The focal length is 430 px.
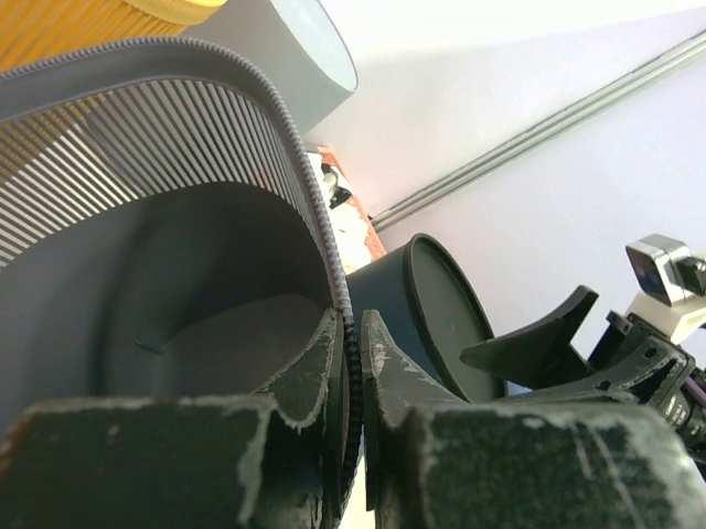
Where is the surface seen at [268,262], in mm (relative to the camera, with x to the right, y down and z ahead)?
(-50, -1, 238)

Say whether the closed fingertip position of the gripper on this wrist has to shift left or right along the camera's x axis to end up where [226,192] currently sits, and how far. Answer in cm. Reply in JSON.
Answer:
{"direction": "left", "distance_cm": 7.1}

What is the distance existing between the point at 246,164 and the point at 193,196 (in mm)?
47

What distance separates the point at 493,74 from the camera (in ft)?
2.636

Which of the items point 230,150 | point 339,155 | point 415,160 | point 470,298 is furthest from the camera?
point 415,160

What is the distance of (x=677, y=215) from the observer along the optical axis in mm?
769

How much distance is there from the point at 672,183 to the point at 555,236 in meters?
0.220

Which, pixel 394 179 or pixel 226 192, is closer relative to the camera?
pixel 226 192

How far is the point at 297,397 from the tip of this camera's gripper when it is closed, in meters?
0.072

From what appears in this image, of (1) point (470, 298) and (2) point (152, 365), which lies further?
(1) point (470, 298)

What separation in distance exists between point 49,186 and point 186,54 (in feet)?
0.347

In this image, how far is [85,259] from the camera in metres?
0.246

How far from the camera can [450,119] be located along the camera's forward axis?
0.886m

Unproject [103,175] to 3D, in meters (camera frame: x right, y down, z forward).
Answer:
(-0.139, -0.048, 0.230)

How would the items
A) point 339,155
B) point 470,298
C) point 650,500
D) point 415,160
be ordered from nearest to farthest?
point 650,500 < point 470,298 < point 339,155 < point 415,160

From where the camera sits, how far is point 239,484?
0.033 m

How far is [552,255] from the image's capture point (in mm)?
879

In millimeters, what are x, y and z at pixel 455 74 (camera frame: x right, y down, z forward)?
(174, -348, 786)

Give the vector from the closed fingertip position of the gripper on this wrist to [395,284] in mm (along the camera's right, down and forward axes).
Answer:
(39, 3, 303)

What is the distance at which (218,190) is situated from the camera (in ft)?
0.777

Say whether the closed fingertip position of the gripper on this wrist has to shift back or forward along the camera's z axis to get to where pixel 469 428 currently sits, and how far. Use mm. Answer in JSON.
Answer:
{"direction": "back", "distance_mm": 116}

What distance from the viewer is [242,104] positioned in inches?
7.46

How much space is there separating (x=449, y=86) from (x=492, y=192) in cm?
28.6

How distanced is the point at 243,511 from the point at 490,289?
0.947 metres

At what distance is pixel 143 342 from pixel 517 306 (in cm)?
78.2

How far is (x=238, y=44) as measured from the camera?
0.427 meters
